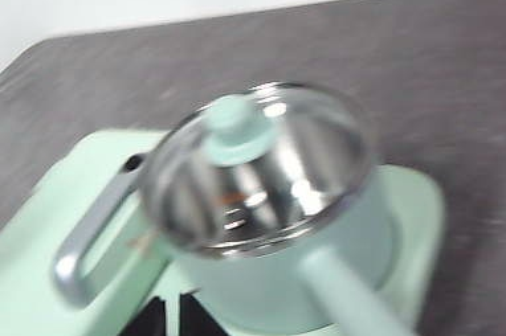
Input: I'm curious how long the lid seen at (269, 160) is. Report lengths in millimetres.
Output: 152 millimetres.
